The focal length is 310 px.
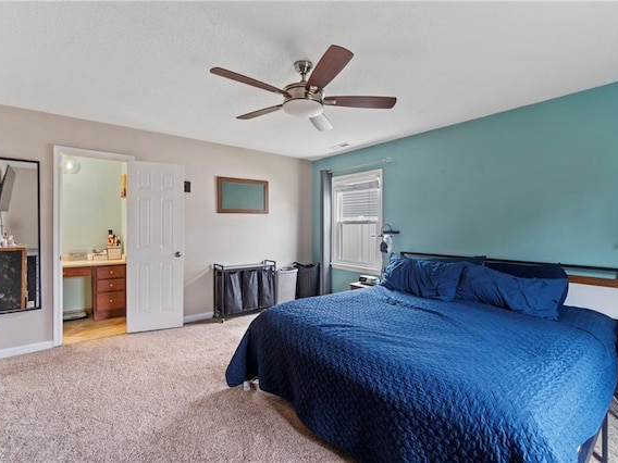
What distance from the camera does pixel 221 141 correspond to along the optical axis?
14.6 ft

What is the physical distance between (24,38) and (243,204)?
118 inches

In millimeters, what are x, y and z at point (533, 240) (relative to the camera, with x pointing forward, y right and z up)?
(2882, 2099, -87)

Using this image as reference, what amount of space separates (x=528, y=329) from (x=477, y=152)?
204cm

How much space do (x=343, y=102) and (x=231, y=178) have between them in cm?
284

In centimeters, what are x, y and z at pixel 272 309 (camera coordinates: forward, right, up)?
(249, -29, -62)

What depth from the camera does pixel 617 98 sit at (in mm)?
2426

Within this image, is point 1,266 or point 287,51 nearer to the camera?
point 287,51

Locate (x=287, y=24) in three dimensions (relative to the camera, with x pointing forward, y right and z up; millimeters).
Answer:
(1826, -121, 1201)

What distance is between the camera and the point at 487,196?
3220mm

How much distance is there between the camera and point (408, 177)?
4.00 meters

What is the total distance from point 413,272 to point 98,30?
305 cm

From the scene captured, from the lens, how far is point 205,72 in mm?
2407

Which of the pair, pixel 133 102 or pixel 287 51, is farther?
pixel 133 102

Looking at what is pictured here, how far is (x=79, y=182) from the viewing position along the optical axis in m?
4.68

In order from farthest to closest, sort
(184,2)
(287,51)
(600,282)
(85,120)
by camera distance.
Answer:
(85,120) > (600,282) > (287,51) > (184,2)

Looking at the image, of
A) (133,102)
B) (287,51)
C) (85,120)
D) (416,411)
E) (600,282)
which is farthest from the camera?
(85,120)

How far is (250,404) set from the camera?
7.62 feet

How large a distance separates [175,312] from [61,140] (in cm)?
231

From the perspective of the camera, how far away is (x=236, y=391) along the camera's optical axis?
8.24ft

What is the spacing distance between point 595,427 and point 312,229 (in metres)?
4.45

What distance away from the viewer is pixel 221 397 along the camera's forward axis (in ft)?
7.95

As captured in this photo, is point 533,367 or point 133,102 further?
point 133,102
